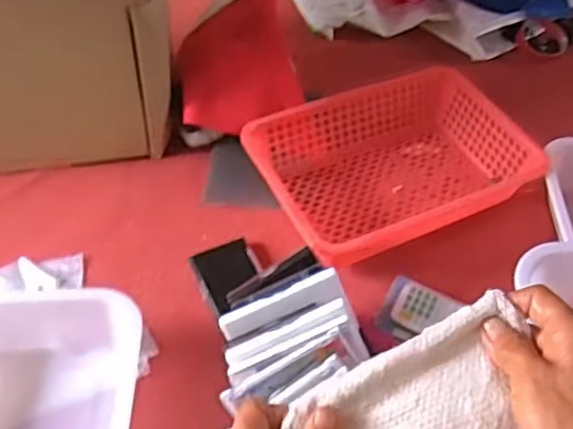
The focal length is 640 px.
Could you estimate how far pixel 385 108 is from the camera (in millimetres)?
879

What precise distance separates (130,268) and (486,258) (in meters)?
0.46

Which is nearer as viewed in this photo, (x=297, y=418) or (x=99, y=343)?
(x=297, y=418)

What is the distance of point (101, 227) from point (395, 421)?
1.806 feet

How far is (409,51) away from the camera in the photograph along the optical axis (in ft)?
3.41

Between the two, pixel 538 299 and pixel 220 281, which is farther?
pixel 220 281

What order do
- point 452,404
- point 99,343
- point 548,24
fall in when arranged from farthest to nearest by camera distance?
point 548,24, point 99,343, point 452,404

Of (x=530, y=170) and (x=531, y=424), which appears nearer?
(x=531, y=424)

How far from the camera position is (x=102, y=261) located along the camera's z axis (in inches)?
30.56

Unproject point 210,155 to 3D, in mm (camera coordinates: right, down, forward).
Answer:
(-99, -79, 869)

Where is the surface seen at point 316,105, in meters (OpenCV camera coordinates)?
(0.040, -0.143, 0.836)

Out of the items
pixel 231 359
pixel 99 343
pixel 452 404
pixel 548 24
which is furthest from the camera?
pixel 548 24

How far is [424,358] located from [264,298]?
29.4 centimetres

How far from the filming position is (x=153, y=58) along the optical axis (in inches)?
30.78

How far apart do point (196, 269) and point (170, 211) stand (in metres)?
0.11

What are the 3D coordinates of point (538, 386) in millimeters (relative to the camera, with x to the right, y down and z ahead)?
(130, 88, 318)

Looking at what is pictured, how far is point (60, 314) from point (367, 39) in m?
0.64

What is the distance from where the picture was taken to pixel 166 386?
2.195 feet

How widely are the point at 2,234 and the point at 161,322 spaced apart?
25.0 cm

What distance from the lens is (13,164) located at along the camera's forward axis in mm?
872

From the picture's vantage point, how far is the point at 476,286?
859mm

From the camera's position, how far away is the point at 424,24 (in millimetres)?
1047

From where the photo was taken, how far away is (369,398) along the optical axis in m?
0.37
